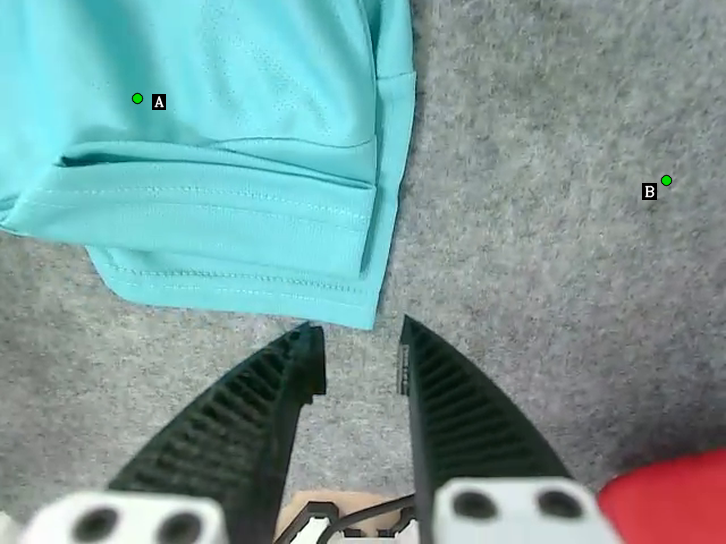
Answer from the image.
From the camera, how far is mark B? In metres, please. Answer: 0.180 m
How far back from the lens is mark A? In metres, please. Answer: 0.169 m
